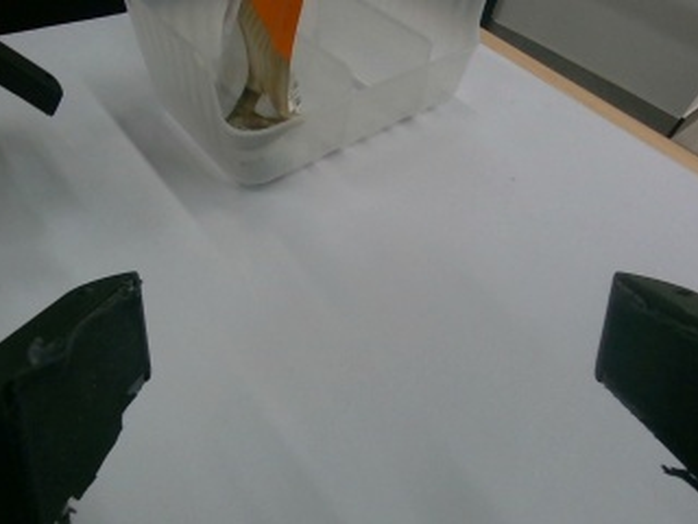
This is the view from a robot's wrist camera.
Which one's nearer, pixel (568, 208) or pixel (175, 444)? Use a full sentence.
Checking pixel (568, 208) against pixel (175, 444), the one with less depth is pixel (175, 444).
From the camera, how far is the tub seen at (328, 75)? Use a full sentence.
From the lens, the tub seen at (328, 75) is about 33.9 centimetres away.
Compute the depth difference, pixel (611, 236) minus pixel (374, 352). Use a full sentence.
Pixel (611, 236) is more remote from the camera than pixel (374, 352) by 7.3 centimetres.
